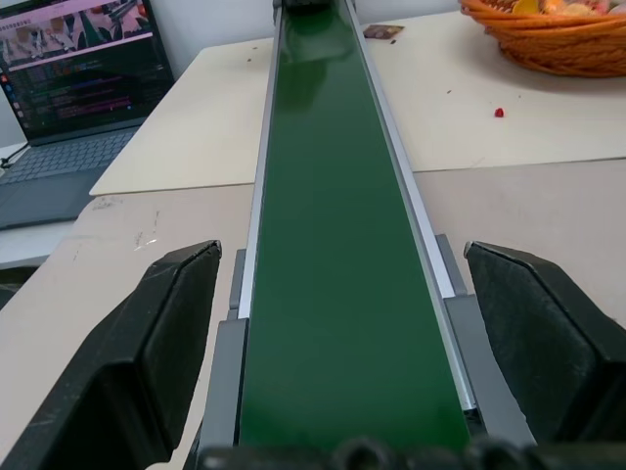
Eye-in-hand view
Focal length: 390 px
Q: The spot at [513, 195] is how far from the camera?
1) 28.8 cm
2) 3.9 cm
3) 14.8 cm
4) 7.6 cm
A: 1
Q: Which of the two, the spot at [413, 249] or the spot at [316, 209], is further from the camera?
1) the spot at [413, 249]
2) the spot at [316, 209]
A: 2
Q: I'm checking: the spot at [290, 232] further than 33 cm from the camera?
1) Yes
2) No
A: 2
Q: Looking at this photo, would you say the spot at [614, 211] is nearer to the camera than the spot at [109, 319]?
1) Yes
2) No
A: 2
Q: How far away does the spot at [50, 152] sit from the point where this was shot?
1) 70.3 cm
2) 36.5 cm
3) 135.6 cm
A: 1
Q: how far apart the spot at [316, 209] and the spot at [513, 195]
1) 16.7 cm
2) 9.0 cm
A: 1
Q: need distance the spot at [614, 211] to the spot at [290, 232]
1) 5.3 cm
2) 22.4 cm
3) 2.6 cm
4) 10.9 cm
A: 2
